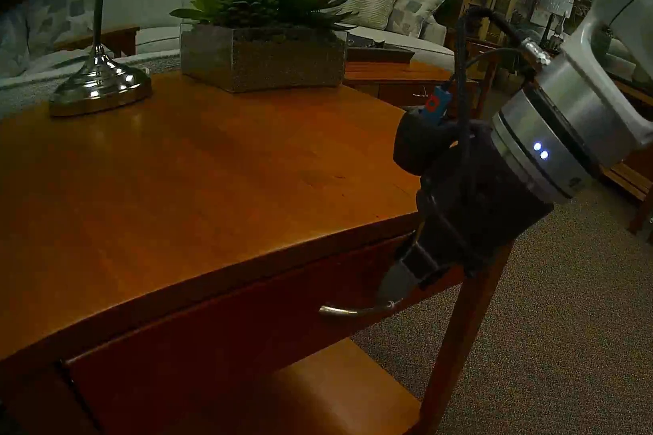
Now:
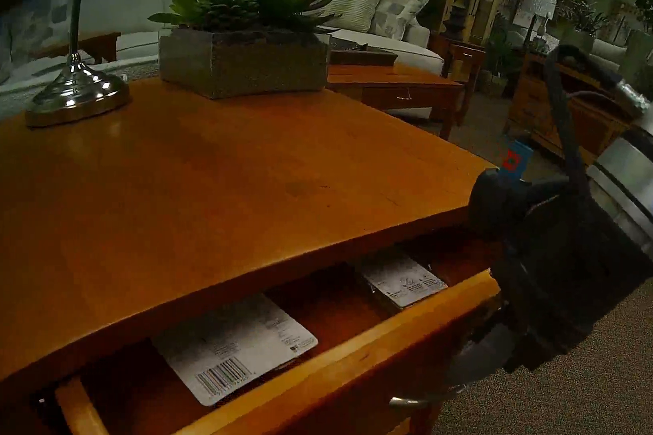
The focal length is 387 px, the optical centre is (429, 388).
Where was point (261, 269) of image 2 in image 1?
[279, 251]
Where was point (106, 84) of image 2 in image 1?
[129, 77]
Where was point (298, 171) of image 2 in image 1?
[315, 162]
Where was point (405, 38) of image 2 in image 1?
[422, 35]
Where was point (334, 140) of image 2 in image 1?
[350, 133]
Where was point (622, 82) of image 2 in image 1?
moved
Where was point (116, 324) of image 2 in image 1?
[143, 297]
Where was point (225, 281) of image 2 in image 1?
[245, 261]
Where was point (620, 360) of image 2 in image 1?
[632, 359]
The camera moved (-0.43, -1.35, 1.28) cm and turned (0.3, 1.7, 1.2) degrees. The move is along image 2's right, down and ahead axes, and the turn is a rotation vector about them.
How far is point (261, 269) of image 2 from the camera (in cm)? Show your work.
Same point in image 1: (279, 251)
Lens distortion: too large to triangulate
Depth ≈ 23.1 cm
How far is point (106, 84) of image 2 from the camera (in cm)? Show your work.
Same point in image 1: (129, 77)
Lens distortion: too large to triangulate
Depth ≈ 35.9 cm
